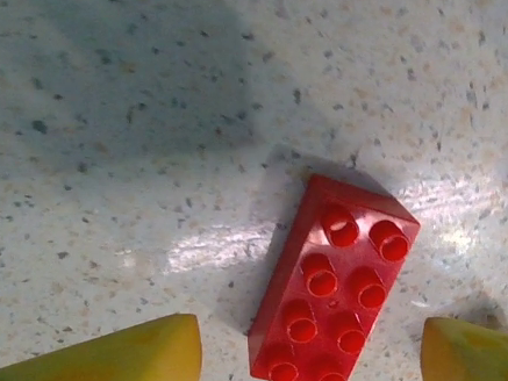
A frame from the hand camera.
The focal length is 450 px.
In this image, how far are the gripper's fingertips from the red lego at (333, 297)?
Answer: The gap is 0.042 metres.
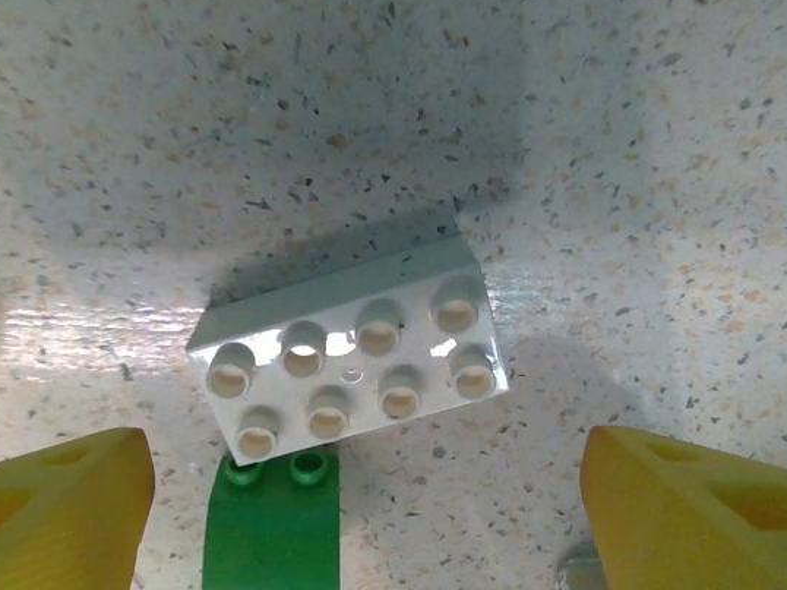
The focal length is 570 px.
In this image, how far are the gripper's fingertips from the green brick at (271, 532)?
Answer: The gap is 0.056 metres.
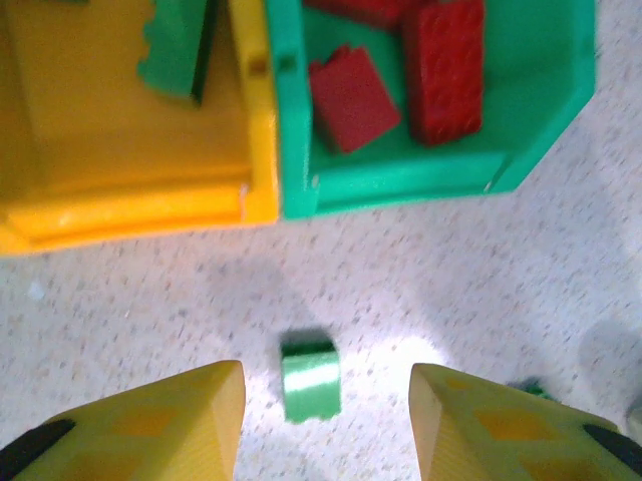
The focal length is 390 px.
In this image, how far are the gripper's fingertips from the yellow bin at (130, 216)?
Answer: The gap is 0.116 metres.
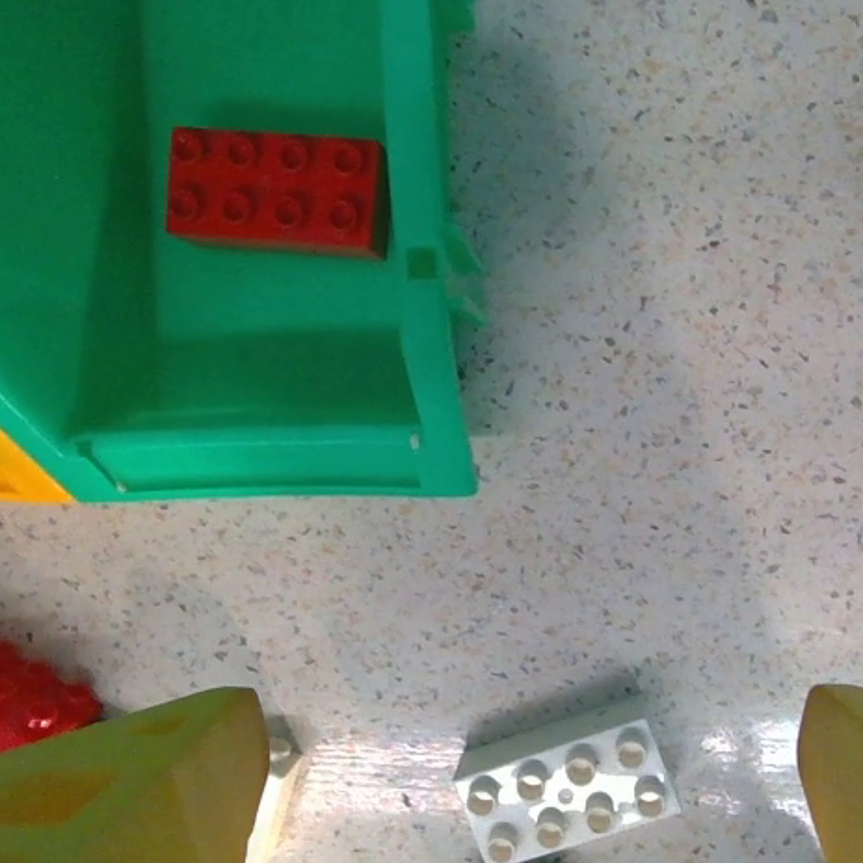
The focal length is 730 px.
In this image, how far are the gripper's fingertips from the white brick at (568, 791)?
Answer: The gap is 0.144 metres.
